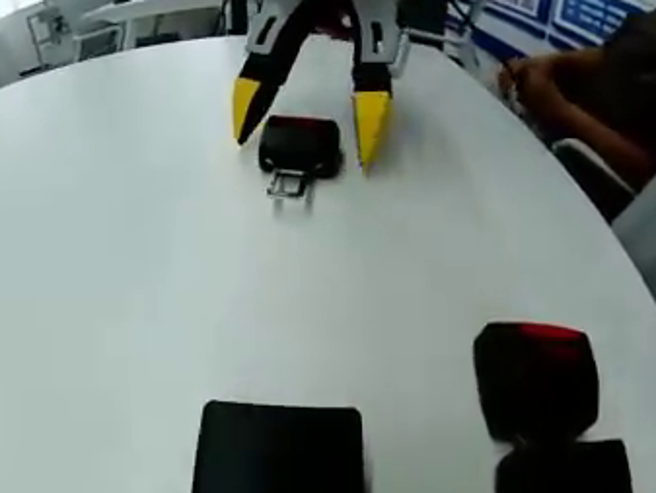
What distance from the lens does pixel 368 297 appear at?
189mm

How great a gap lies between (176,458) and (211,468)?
0.038 m

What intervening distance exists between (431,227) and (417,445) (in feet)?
0.427

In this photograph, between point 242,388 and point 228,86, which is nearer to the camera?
point 242,388

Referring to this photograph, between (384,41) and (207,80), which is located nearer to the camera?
(384,41)

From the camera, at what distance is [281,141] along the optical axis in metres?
0.256

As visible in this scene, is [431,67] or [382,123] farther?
[431,67]

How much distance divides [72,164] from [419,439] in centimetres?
30.7

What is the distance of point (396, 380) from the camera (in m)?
0.157

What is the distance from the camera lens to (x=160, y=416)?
135 millimetres

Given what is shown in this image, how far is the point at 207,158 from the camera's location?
0.906 feet

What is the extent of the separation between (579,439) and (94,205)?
0.298 m

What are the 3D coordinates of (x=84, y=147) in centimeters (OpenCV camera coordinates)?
(-19.8, -9.7, 30.2)

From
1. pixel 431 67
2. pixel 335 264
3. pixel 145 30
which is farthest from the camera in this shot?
pixel 145 30

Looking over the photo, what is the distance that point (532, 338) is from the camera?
14.5 cm

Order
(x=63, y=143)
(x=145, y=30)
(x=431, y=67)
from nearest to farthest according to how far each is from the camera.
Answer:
(x=63, y=143) < (x=431, y=67) < (x=145, y=30)

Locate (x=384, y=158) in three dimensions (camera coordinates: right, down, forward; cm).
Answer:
(4.1, -6.3, 28.9)

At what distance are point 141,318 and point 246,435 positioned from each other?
0.302 ft

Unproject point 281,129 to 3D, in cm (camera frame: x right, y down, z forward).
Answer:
(-2.7, -7.7, 25.9)

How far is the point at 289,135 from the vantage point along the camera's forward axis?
257 mm

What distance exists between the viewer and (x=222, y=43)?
548mm

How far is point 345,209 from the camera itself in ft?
0.780

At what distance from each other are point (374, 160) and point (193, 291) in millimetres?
160
